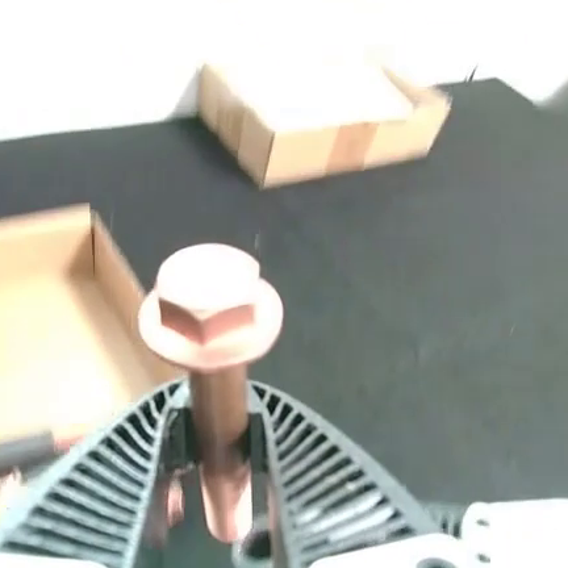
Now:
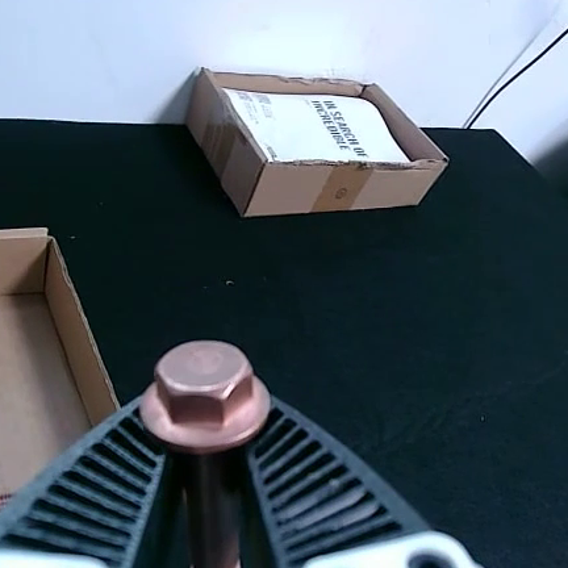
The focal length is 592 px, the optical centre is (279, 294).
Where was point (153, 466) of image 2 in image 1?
on the gripper
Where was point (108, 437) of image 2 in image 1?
on the gripper
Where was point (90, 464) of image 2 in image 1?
on the gripper
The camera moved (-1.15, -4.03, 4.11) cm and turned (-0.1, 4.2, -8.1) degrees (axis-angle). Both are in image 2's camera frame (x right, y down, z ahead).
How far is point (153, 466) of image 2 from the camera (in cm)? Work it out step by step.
In image 1: it moves with the camera, so can't triangulate
Depth ≈ 10.2 cm
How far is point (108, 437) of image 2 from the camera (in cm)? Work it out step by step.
In image 1: it moves with the camera, so can't triangulate
Depth ≈ 10.9 cm
